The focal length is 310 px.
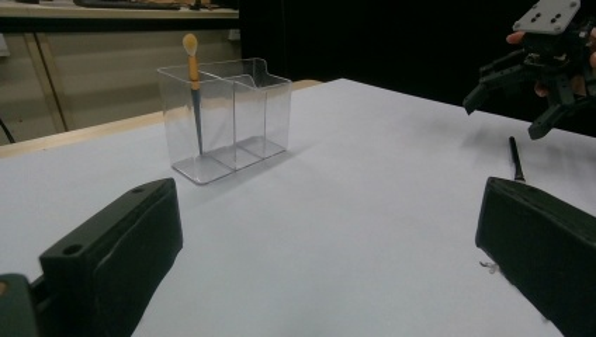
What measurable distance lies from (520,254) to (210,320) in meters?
0.16

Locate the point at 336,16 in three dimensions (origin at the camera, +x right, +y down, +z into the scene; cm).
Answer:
(16.6, -66.4, 132.0)

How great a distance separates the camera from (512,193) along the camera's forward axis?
7.4cm

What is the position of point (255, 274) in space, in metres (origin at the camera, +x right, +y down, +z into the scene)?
(-0.030, 0.073, 0.209)

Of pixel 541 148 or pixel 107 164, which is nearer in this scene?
pixel 107 164

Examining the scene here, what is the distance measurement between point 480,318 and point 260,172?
0.744 ft

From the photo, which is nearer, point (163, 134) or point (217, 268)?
point (217, 268)

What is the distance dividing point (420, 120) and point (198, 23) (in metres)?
1.03

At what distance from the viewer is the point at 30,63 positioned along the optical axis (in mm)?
1123

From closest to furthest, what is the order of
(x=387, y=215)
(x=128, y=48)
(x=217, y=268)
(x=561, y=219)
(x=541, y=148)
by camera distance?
1. (x=561, y=219)
2. (x=217, y=268)
3. (x=387, y=215)
4. (x=541, y=148)
5. (x=128, y=48)

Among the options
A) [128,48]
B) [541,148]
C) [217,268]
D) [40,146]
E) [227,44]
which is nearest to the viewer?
[217,268]

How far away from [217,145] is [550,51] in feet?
1.28

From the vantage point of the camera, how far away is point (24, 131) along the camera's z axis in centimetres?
118.2

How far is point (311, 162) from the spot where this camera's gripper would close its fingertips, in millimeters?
247

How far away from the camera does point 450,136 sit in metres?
0.46

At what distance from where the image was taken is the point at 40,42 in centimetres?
112.6

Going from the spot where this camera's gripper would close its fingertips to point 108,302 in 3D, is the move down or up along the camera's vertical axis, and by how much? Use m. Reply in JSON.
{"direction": "down", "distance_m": 0.019}

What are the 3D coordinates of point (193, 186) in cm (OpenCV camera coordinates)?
(-10.2, 1.7, 29.6)

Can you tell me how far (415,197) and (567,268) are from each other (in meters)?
0.26

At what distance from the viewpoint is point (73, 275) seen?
0.176 ft

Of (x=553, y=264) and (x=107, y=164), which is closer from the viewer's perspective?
(x=553, y=264)

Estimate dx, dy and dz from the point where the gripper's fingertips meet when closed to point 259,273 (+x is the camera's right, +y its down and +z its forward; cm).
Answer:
(-3.7, 6.5, 9.7)

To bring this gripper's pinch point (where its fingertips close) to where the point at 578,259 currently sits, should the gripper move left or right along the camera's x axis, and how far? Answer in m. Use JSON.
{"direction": "right", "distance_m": 0.044}

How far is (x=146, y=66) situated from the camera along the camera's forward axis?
4.866 feet

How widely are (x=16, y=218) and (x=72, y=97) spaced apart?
1.32m

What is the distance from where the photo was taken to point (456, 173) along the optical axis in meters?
0.36

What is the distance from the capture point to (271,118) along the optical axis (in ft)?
1.10
